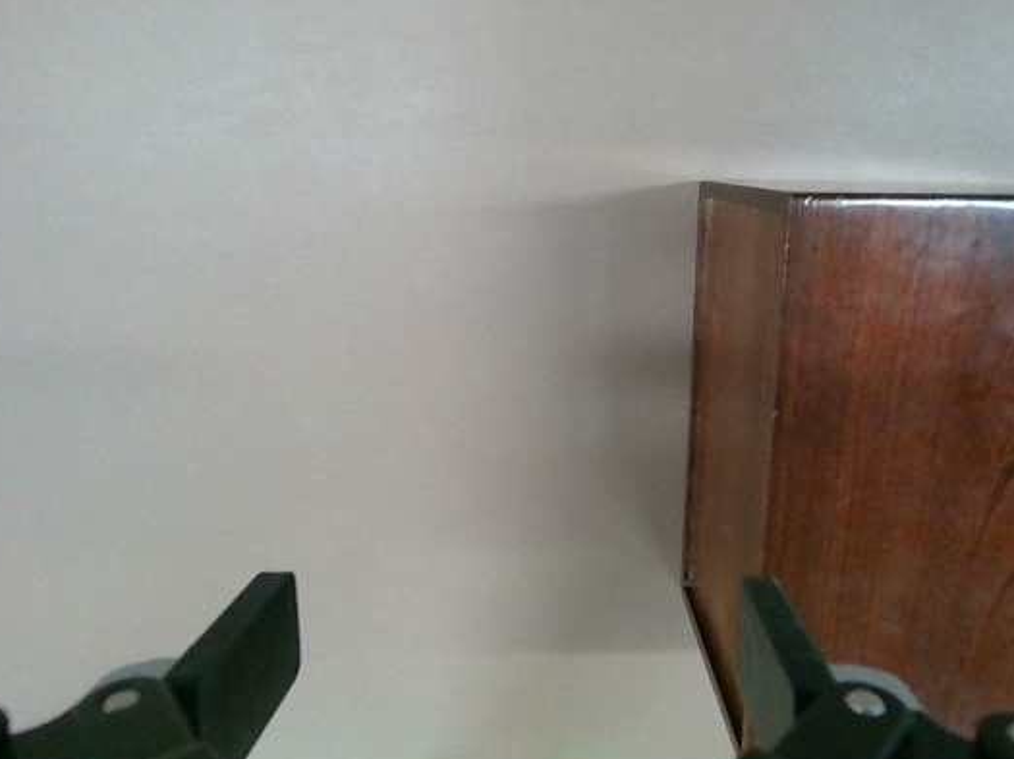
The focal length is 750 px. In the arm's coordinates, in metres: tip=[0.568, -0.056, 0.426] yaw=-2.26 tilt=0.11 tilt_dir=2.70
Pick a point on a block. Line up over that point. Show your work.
Block: at (933, 377)
Spot straight below the gripper: (536, 307)
Offset right in the image ≈ 0.209 m
Offset up in the image ≈ -0.009 m
Image right, in the arm's axes = (cos(yaw), sin(yaw)) = (cos(-2.26), sin(-2.26)) = (-0.636, -0.772)
Image up, in the arm's axes = (-sin(yaw), cos(yaw)) = (0.772, -0.636)
Move = offset right × image right + offset up × image up = 0.209 × (-0.636, -0.772) + (-0.009) × (0.772, -0.636) = (-0.140, -0.156) m
New position = tip + move = (0.568, -0.056) + (-0.140, -0.156) = (0.428, -0.212) m
Distance to move = √((-0.140)² + (-0.156)²) = 0.210 m
Lined up already (within 0.02 m)? 0.210 ≥ 0.02, so no
